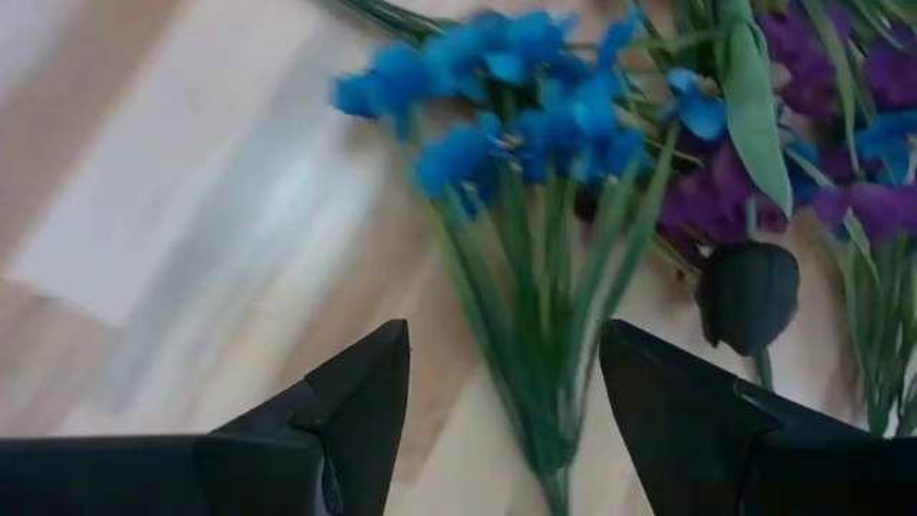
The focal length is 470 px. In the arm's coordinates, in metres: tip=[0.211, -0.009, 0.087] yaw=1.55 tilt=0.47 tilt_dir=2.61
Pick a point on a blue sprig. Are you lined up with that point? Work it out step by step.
Blue sprig: at (552, 136)
Spot straight below the gripper: (431, 318)
Gap right in the picture ≈ 0.037 m
Gap up in the picture ≈ 0.069 m
Picture right, in the arm's axes = (cos(yaw), sin(yaw)) = (cos(1.55), sin(1.55)) = (0.021, 1.000)
Picture up, in the arm's axes = (-sin(yaw), cos(yaw)) = (-1.000, 0.021)
Move = gap right × picture right + gap up × picture up = 0.037 × (0.021, 1.000) + 0.069 × (-1.000, 0.021) = (-0.068, 0.038) m
Target = tip + move = (0.211, -0.009) + (-0.068, 0.038) = (0.143, 0.029) m
Distance to move = √((-0.068)² + 0.038²) = 0.078 m
Lined up (within 0.02 m)? 0.078 ≥ 0.02, so no
